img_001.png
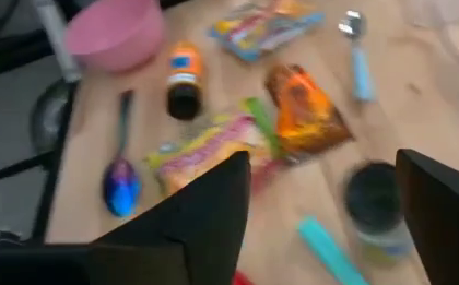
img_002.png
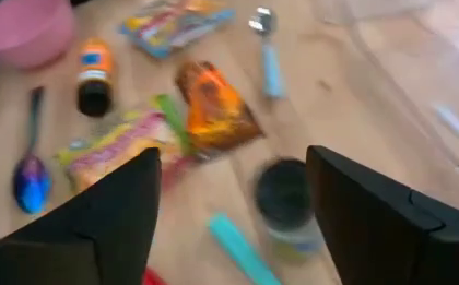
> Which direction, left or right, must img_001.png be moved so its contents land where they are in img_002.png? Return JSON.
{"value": "left"}
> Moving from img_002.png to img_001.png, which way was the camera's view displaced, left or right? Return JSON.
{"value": "left"}
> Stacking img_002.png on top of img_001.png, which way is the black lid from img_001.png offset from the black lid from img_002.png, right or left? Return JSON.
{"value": "right"}
